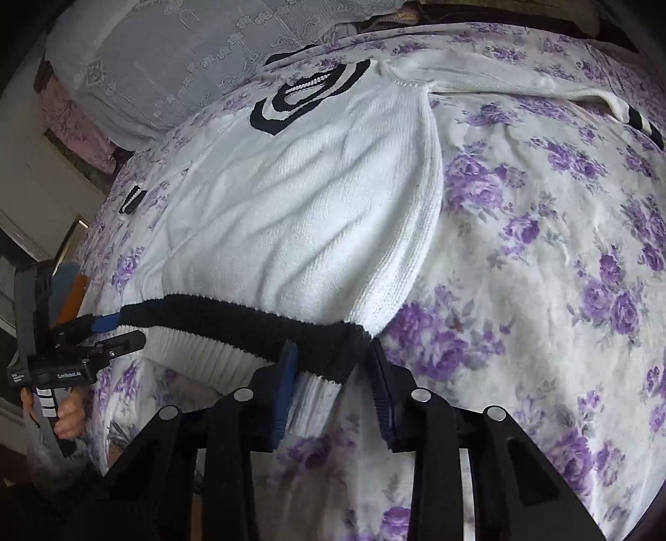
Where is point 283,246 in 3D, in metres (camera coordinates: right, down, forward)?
(-0.030, -0.021, 0.145)

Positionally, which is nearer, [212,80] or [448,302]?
[448,302]

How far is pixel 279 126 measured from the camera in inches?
10.60

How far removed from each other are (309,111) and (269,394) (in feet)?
1.015

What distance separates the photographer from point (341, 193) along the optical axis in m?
0.153

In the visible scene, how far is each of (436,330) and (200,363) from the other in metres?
0.135

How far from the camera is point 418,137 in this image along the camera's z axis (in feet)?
0.538

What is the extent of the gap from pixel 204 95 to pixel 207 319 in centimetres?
88.8

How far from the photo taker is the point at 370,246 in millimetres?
132

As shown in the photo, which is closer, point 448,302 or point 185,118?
point 448,302

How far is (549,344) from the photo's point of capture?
7.7 cm

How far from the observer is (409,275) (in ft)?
0.379

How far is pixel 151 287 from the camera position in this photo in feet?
0.661

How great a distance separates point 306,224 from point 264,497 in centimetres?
15.3

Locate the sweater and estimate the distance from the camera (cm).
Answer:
(291, 207), 16.4 cm

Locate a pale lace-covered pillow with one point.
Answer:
(166, 63)

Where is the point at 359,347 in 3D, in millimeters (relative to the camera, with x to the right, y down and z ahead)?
(10, 27, 105)

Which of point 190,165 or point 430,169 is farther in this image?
point 190,165

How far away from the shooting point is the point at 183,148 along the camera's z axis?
0.417 m
